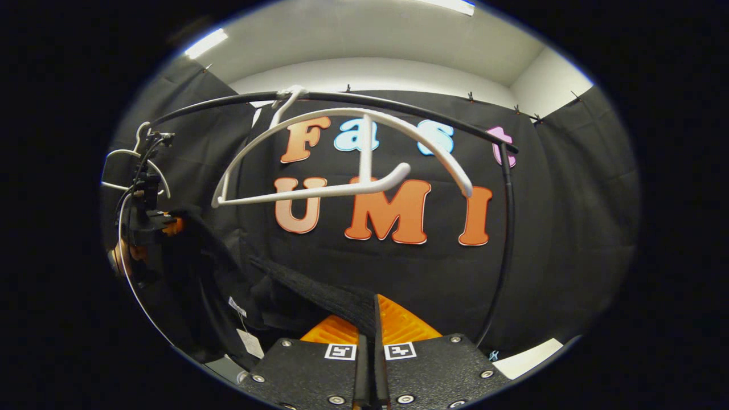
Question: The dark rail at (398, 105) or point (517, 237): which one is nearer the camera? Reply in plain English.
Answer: Going with the dark rail at (398, 105).

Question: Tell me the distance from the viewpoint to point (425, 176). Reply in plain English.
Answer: Roughly 80.3 cm.

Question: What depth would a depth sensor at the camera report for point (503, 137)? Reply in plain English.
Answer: 72.5 cm or so.

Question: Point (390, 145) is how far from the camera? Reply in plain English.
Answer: Depth: 86.0 cm.

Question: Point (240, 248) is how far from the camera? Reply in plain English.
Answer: About 89.2 cm from the camera.

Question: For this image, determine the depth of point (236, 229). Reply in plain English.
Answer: It's about 89.7 cm away.

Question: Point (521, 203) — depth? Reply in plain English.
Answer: That's 66.1 cm.

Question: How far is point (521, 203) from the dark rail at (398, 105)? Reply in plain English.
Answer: That's roughly 85.6 cm.

